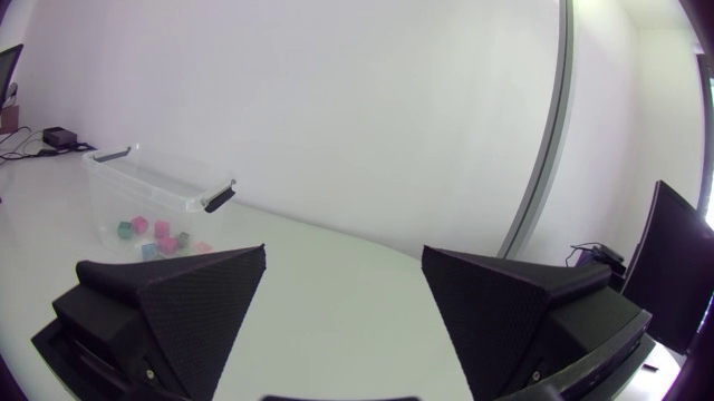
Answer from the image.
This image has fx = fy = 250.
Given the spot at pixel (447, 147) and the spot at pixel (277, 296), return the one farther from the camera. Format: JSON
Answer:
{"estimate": "spot at pixel (447, 147)"}
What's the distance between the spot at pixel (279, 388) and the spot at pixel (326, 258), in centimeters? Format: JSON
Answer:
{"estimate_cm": 37.0}
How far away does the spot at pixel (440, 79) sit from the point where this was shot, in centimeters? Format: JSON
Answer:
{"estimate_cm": 68.2}
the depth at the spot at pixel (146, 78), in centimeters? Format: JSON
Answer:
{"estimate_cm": 62.3}
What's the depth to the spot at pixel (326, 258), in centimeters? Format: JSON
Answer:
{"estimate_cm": 59.8}
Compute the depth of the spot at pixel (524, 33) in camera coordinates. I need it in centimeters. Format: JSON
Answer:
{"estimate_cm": 63.1}
